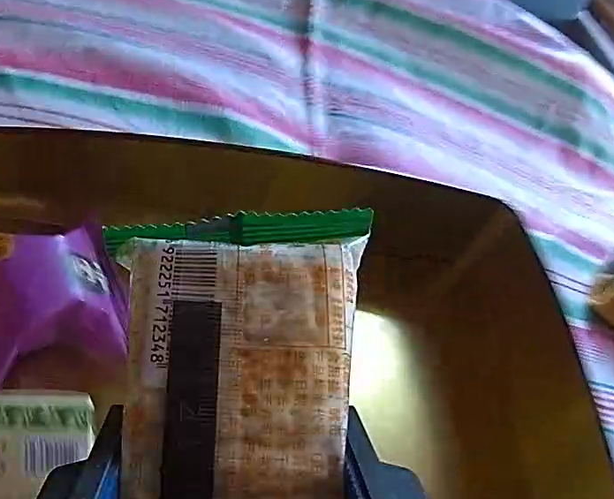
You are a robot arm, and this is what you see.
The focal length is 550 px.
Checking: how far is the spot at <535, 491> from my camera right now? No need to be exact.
The camera is 0.21 m from the spot at <535, 491>.
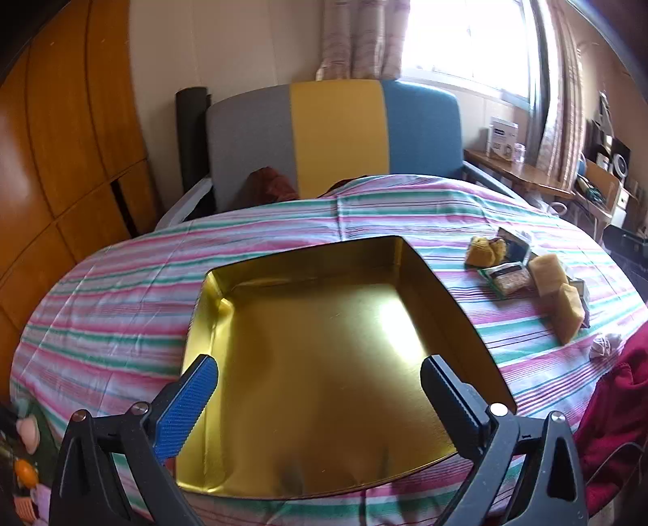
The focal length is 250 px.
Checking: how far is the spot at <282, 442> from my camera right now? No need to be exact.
The camera is 0.19 m from the spot at <282, 442>.
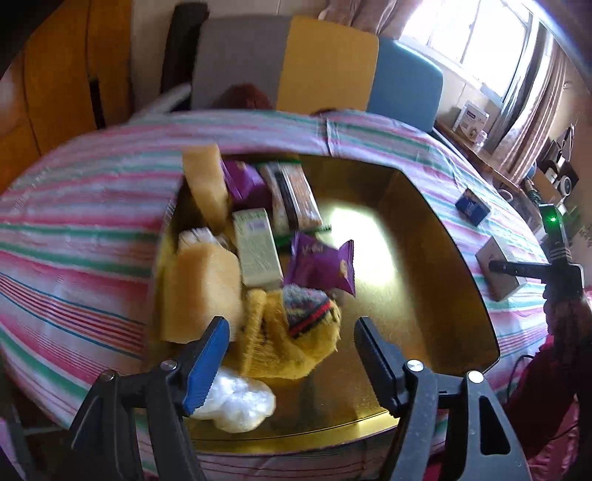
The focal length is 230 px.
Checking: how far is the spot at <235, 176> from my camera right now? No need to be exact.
The camera is 0.21 m from the spot at <235, 176>.
